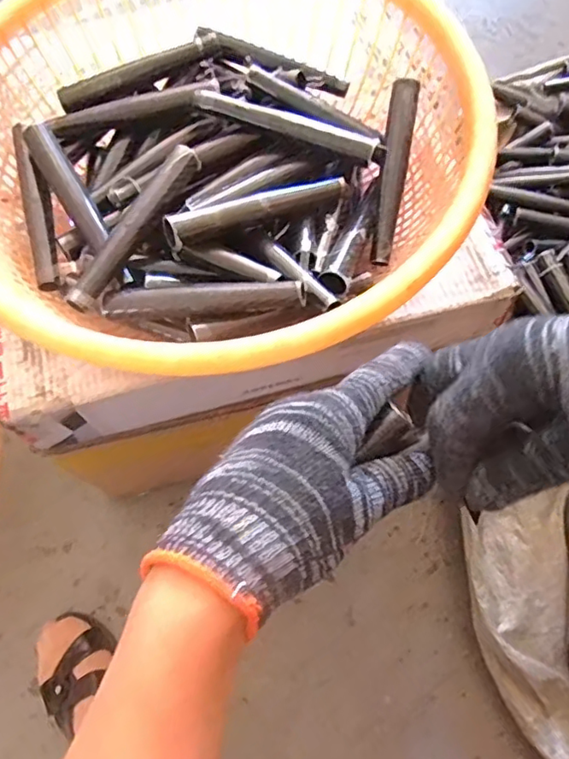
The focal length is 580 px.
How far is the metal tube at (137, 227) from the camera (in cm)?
43.9
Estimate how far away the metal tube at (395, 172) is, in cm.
47.3
